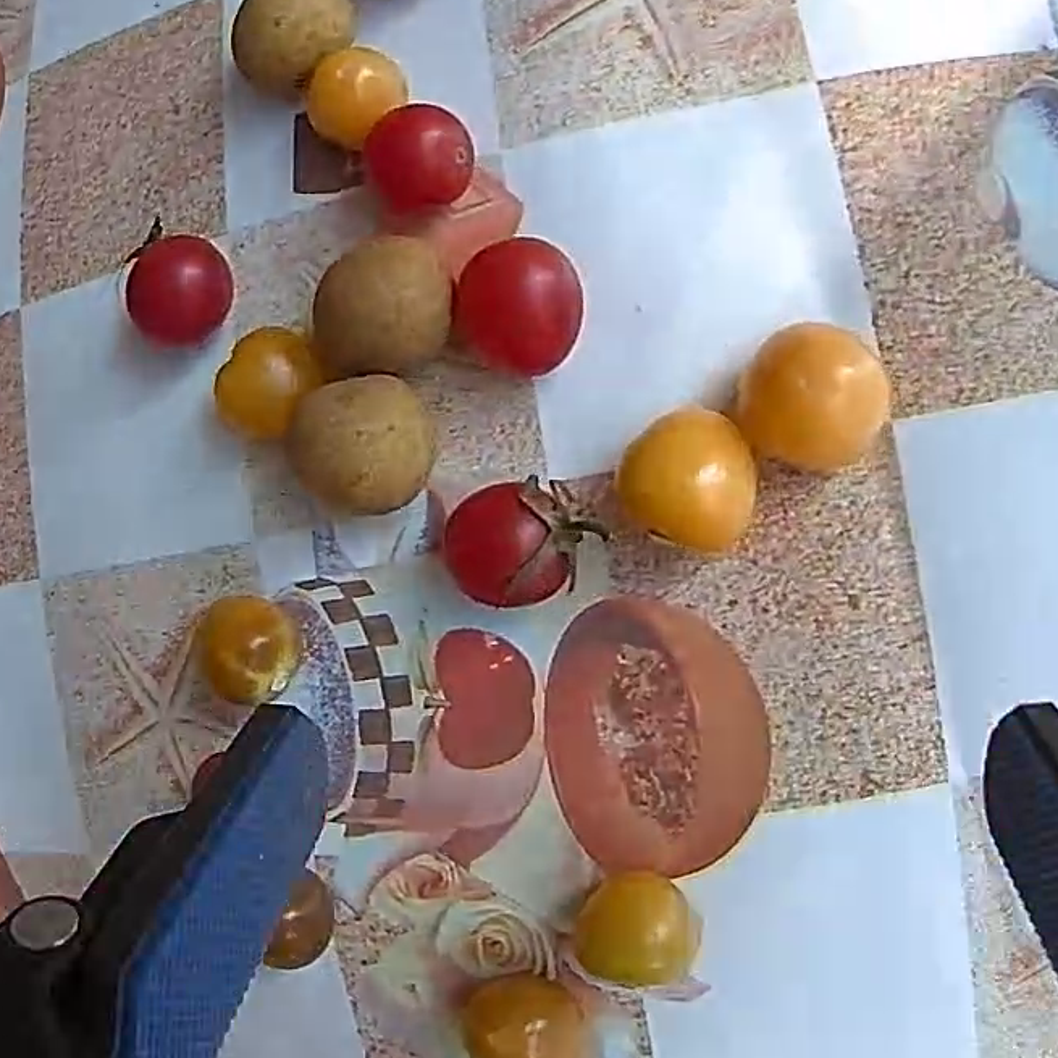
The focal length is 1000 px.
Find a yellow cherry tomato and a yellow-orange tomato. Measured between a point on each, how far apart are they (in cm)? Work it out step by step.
Yellow cherry tomato: at (357, 81), depth ≈ 17.3 cm
Yellow-orange tomato: at (816, 394), depth ≈ 15.4 cm
Difference across the image ≈ 10.2 cm
Depth difference = 17.3 - 15.4 = 1.9 cm
Total distance = √(difference across the image² + depth difference²) = √(10.2² + 1.9²) = 10.4 cm
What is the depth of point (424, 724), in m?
0.179
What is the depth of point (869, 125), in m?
0.173
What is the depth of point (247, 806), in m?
0.088
